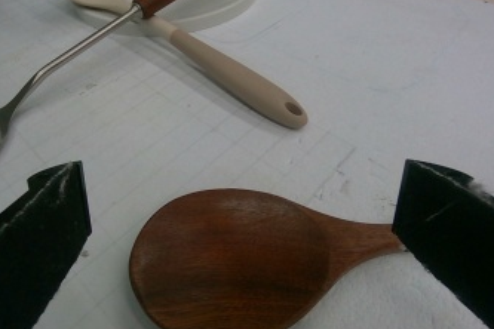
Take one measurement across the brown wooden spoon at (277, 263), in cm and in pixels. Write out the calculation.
True size: about 10.2 cm
Endpoints: (129, 263), (359, 263)
Apparent size = 359 - 129 = 230 px
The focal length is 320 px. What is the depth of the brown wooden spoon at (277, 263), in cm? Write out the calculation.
Depth = focal length * true size / apparent size = 320 * 10.2 / 230 = 14.2 cm
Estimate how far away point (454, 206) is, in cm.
6.9
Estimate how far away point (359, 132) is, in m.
0.210
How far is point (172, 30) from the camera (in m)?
0.259
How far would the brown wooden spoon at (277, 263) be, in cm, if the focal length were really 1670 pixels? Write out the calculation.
Depth = focal length * true size / apparent size = 1670 * 10.2 / 230 = 74.1 cm
